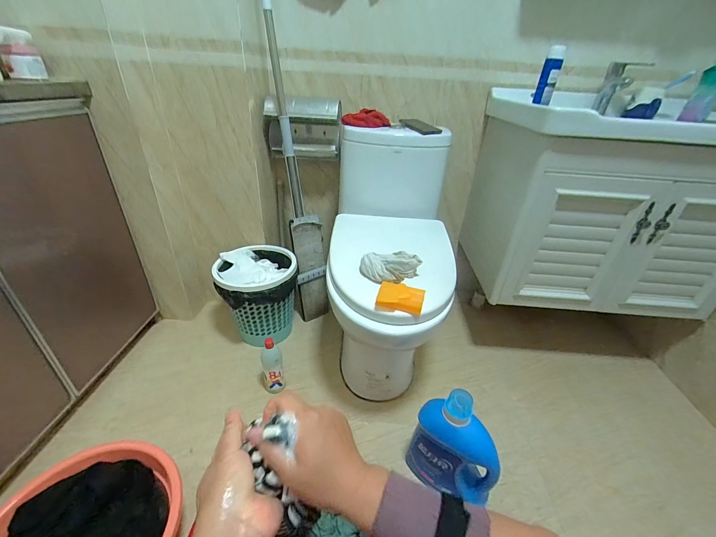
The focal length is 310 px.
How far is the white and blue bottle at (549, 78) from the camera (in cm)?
85.5
